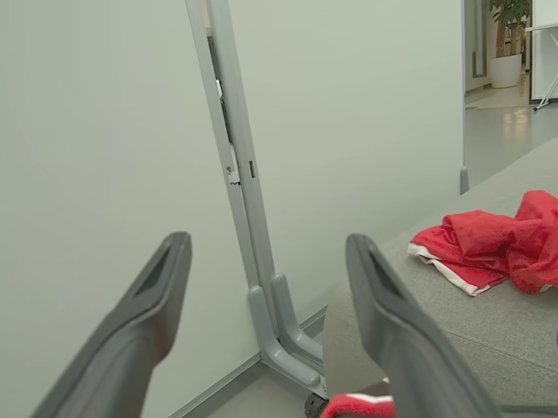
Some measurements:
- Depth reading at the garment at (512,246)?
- About 45.1 cm
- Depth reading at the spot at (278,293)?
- About 83.2 cm
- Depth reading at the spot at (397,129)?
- About 107.3 cm
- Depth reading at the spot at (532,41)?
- About 332.0 cm
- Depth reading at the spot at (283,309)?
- About 84.1 cm
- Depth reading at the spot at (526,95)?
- About 398.4 cm
